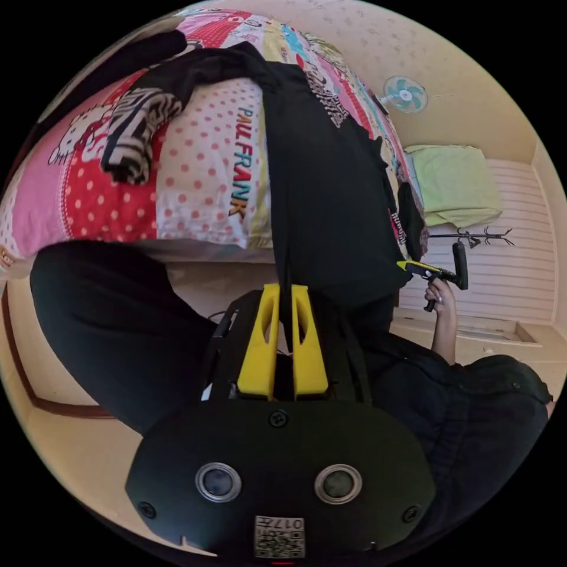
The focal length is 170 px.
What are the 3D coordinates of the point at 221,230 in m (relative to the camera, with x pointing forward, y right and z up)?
(0.209, -0.090, 0.080)

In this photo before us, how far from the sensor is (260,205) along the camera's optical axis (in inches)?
8.46

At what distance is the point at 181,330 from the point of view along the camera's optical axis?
186mm

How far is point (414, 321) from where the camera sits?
7.607ft

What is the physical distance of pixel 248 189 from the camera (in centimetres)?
19.5

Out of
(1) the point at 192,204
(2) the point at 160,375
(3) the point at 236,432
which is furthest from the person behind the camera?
(1) the point at 192,204

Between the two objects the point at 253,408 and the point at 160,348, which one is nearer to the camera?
the point at 253,408

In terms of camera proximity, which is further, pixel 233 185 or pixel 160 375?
pixel 233 185

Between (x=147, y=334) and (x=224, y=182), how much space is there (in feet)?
0.649

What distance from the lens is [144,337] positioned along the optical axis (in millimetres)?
133

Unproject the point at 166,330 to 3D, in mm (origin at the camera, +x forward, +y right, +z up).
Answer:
(165, -145, -49)

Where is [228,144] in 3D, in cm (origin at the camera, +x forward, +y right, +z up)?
(16.0, -7.6, 19.0)

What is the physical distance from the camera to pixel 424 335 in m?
1.451

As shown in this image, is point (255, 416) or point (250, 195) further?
point (250, 195)

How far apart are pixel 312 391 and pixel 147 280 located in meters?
0.251

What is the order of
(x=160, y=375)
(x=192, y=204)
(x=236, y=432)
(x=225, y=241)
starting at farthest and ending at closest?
(x=225, y=241)
(x=192, y=204)
(x=160, y=375)
(x=236, y=432)

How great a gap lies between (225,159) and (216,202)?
5.9 cm

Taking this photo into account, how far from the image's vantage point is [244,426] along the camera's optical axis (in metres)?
0.043

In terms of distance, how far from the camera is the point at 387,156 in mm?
644

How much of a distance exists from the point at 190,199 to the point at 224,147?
0.273 ft

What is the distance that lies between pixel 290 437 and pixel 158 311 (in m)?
0.212

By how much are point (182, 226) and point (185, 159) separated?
3.24 inches

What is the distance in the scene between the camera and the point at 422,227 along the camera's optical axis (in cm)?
85.8
